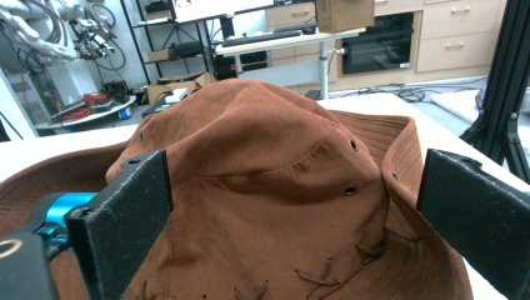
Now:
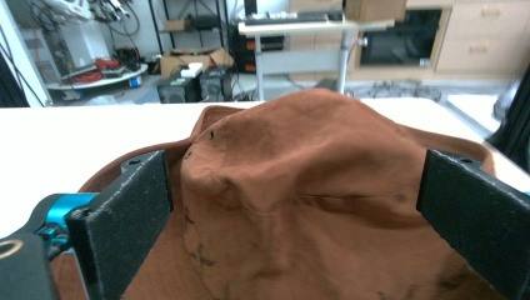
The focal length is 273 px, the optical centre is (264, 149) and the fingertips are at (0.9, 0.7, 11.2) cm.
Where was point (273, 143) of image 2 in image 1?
[186, 133]
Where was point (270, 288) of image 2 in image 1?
[184, 277]
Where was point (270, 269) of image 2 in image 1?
[177, 255]
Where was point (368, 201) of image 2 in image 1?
[270, 175]
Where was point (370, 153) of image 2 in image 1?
[262, 124]
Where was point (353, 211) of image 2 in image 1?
[264, 190]
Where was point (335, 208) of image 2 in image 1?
[246, 188]
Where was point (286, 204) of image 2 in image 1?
[191, 188]
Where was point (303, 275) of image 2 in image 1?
[217, 260]
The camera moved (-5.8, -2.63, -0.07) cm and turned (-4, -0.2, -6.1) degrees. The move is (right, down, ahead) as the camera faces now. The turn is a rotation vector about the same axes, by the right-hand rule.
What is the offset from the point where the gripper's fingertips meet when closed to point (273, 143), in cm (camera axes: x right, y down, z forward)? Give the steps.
In image 1: (186, 133)
Lens distortion: small
Without the rotation = (186, 133) rotated by (4, 0.2, 6.1) degrees = (190, 106)
Parallax in x = 190 − 273 = -83 px
Pixels from centre = 190 − 264 = -74 px
Depth = (focal length × move right − pixels from centre × move ahead) / parallax = (273 × (-5.8) − (-74) × (-0.07)) / (-83) = (-1583.4 − 5.18) / (-83) = -1588.58 / (-83) = 19.1 cm
Right of the camera = (x − centre x) × depth / focal length = (273 − 264) × 19.1 / 273 = 0.6 cm
Down from the camera = (y − centre y) × depth / focal length = (143 − 149) × 19.1 / 273 = -0.4 cm
From the fingertips = (right, down, depth) − fingertips = (0.6, -0.4, 19.1) − (0.9, 0.7, 11.2) = (-0.3, -1.1, 7.9) cm
Would the fingertips close on that exact spot? no
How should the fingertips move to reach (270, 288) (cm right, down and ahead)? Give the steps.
In image 1: (184, 277)
Lens distortion: small
Without the rotation = (184, 277) rotated by (4, 0.2, 6.1) degrees = (176, 246)
Parallax in x = 176 − 270 = -94 px
Pixels from centre = 176 − 264 = -88 px
Depth = (focal length × move right − pixels from centre × move ahead) / parallax = (273 × (-5.8) − (-88) × (-0.07)) / (-94) = (-1583.4 − 6.16) / (-94) = -1589.56 / (-94) = 16.9 cm
Right of the camera = (x − centre x) × depth / focal length = (270 − 264) × 16.9 / 273 = 0.4 cm
Down from the camera = (y − centre y) × depth / focal length = (288 − 149) × 16.9 / 273 = 8.6 cm
From the fingertips = (right, down, depth) − fingertips = (0.4, 8.6, 16.9) − (0.9, 0.7, 11.2) = (-0.5, 7.9, 5.7) cm
Would the fingertips close on that exact spot? no
